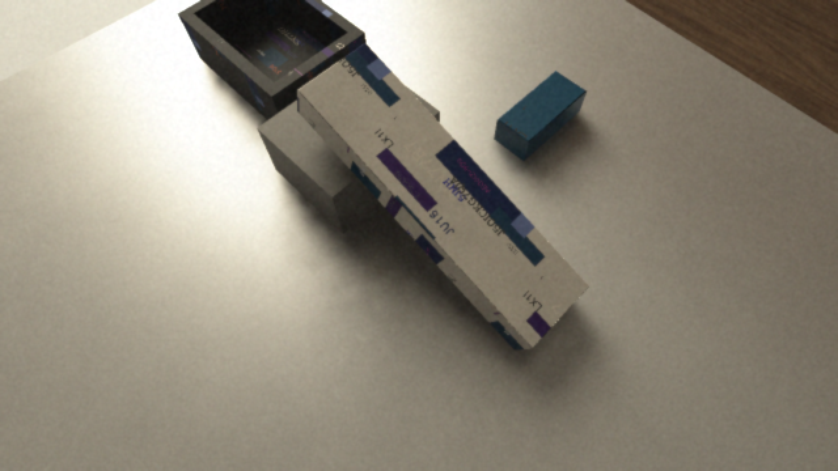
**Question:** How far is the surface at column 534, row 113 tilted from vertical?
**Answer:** roughly 90°

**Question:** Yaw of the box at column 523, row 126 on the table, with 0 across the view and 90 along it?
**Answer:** roughly 45°

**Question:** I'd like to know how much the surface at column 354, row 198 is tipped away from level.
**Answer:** roughly 90°

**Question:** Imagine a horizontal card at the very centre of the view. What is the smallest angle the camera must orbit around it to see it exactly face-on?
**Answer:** roughly 28°

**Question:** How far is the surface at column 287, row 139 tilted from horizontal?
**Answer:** roughly 0°

